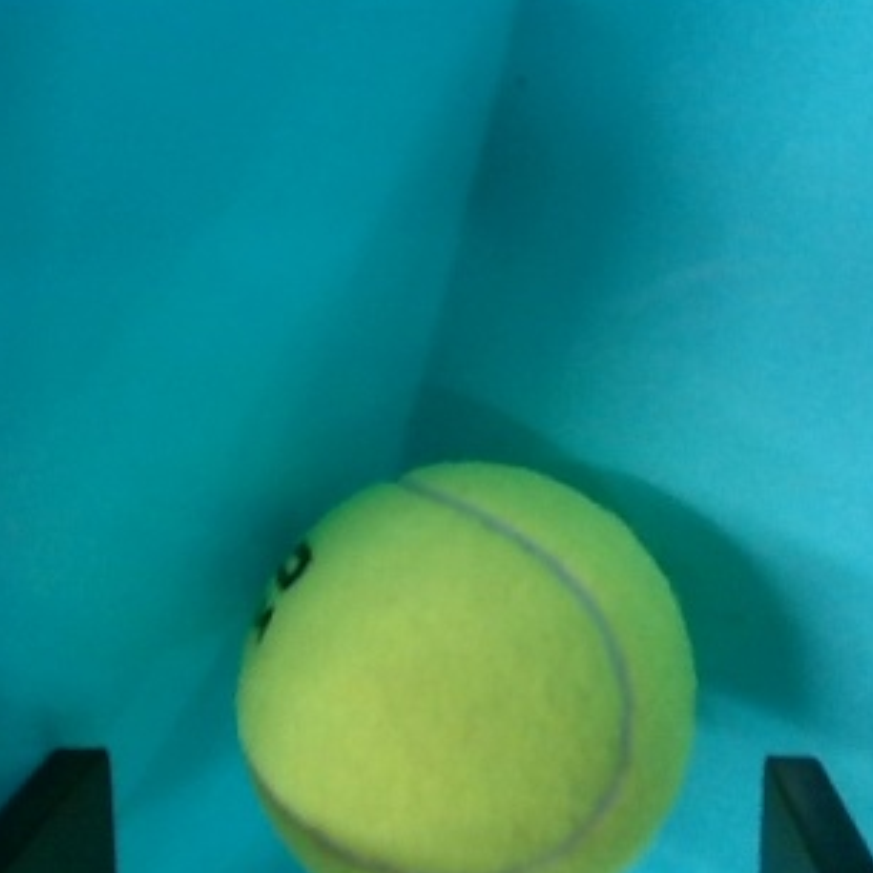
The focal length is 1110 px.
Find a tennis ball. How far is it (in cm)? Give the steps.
Position in the image: (470, 685)
Edges: (274, 826), (658, 571)
Apparent size = sqrt((658 - 274)^2 + (826 - 571)^2) = 461 px
Actual size: about 6.5 cm
Depth = focal length * actual size / apparent size = 1110 * 6.5 / 461 = 15.7 cm
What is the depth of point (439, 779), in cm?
14.7
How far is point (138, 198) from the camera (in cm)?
11.7
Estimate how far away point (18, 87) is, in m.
0.098
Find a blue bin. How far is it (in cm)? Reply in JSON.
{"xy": [840, 127], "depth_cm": 15.2}
